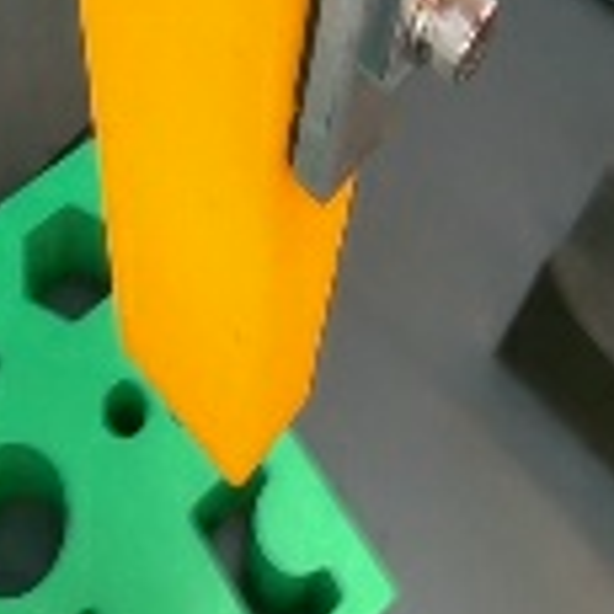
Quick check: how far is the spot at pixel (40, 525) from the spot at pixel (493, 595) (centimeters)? 21.8 cm
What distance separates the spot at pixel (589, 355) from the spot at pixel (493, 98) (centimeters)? 17.2 cm
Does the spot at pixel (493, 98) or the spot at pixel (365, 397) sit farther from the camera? the spot at pixel (493, 98)
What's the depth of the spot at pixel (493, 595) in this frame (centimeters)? 42.9 cm
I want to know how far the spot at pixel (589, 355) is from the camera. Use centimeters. 43.1 cm
